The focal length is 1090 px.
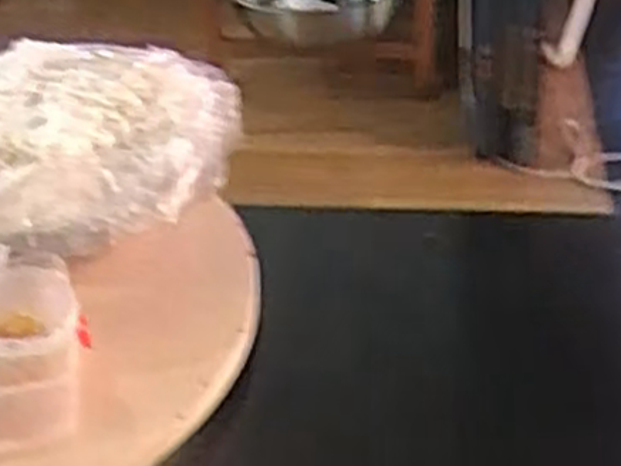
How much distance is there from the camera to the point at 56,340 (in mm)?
791

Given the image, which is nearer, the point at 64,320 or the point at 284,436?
the point at 64,320

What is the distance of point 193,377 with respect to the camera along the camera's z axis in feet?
2.89

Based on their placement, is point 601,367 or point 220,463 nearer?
point 601,367

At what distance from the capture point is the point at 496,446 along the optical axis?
1.14 meters

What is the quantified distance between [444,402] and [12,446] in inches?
19.58

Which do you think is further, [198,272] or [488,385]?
[488,385]

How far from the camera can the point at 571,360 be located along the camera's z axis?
1077 mm

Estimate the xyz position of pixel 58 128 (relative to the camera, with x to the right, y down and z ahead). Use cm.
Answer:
(-21.5, -8.9, 90.9)

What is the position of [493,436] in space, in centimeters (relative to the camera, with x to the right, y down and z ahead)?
(18.2, 20.4, 113.8)

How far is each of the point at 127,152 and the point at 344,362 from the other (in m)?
0.40

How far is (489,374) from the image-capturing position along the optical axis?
1.13 metres

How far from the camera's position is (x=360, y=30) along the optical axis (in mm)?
2315

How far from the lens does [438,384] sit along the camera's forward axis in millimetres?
1154

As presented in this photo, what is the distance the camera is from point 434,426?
1169mm

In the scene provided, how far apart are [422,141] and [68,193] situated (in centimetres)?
148.7

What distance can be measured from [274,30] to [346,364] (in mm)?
1220

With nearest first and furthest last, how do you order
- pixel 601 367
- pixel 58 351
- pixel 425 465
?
pixel 58 351 → pixel 601 367 → pixel 425 465

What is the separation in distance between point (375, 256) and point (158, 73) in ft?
1.02

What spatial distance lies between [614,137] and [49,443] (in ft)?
6.37

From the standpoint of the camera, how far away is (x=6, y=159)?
2.851 feet

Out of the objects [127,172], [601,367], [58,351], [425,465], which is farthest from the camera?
[425,465]

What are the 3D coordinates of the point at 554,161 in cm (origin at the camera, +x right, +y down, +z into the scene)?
(49.4, -14.8, 227.3)
